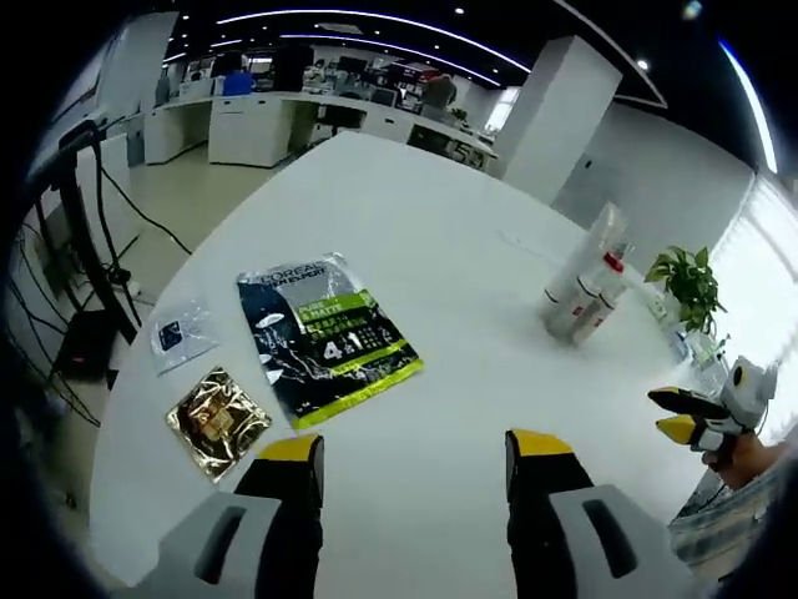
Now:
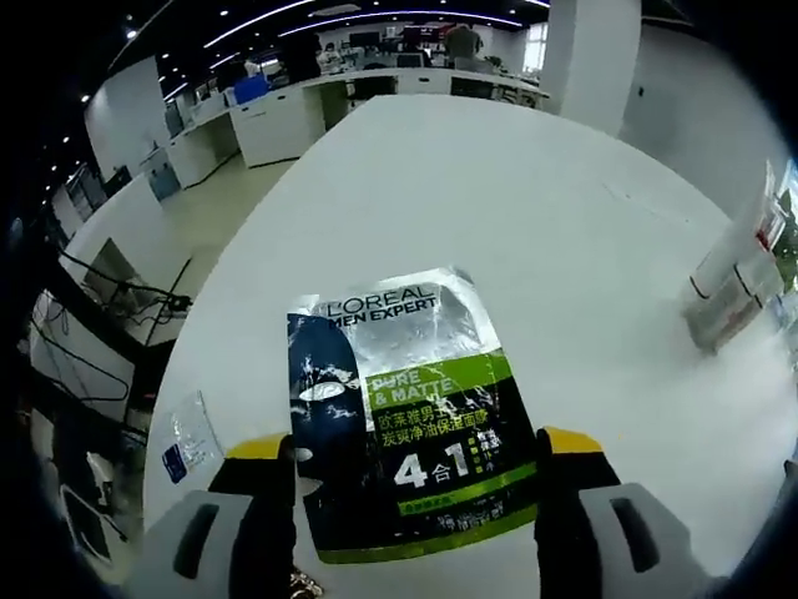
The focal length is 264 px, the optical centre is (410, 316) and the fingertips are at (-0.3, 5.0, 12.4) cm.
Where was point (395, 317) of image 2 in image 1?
[303, 279]
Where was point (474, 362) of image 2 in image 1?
[353, 296]
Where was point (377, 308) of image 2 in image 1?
[291, 276]
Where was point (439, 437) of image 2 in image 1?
[342, 331]
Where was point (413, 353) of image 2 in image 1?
[318, 294]
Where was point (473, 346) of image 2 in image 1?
[351, 290]
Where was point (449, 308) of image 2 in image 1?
[333, 273]
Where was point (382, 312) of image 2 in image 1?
[295, 278]
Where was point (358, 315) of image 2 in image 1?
[281, 280]
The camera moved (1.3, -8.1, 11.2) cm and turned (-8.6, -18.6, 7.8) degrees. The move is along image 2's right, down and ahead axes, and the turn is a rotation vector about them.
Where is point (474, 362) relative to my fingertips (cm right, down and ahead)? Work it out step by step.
Same point in image 1: (353, 296)
Lens distortion: small
Without the rotation = (353, 296) rotated by (8.6, 18.6, -7.8) degrees = (434, 258)
Disparity in y = 258 - 362 = -104 px
Pixels from centre = 258 - 316 = -58 px
Depth = (focal length * move down - pixels from centre * move ahead) / disparity = (264 * (-8.1) - (-58) * 11.2) / (-104) = (-2138.4 - (-649.6)) / (-104) = -1488.8 / (-104) = 14.3 cm
Right of the camera ≈ 3.6 cm
Down from the camera ≈ 2.6 cm
From the fingertips = (right, down, depth) - fingertips = (3.6, 2.6, 14.3) - (-0.3, 5.0, 12.4) = (3.9, -2.4, 1.9) cm
Between the fingers? no
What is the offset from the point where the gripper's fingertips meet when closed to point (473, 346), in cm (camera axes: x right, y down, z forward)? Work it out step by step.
Same point in image 1: (351, 290)
Lens distortion: small
Without the rotation = (351, 290) rotated by (8.6, 18.6, -7.8) degrees = (432, 252)
Disparity in y = 252 - 346 = -94 px
Pixels from centre = 252 - 316 = -64 px
Depth = (focal length * move down - pixels from centre * move ahead) / disparity = (264 * (-8.1) - (-64) * 11.2) / (-94) = (-2138.4 - (-716.8)) / (-94) = -1421.6 / (-94) = 15.1 cm
Right of the camera = (x - centre x) * depth / focal length = (473 - 410) * 15.1 / 264 = 3.6 cm
Down from the camera = (y - centre y) * depth / focal length = (346 - 316) * 15.1 / 264 = 1.7 cm
From the fingertips = (right, down, depth) - fingertips = (3.6, 1.7, 15.1) - (-0.3, 5.0, 12.4) = (3.9, -3.3, 2.7) cm
Between the fingers? no
